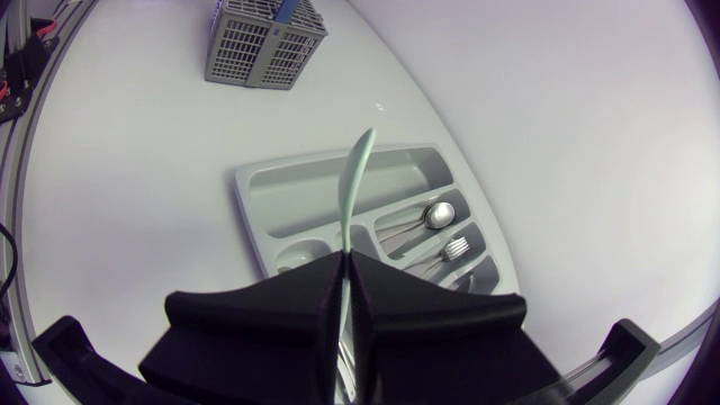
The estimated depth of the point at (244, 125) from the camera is 12.0 inches.
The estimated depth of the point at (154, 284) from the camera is 6.6 inches.
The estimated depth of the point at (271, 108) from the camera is 13.6 inches.
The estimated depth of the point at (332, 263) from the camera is 3.6 inches.
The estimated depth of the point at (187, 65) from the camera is 11.4 inches.
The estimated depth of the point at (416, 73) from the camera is 28.9 inches.
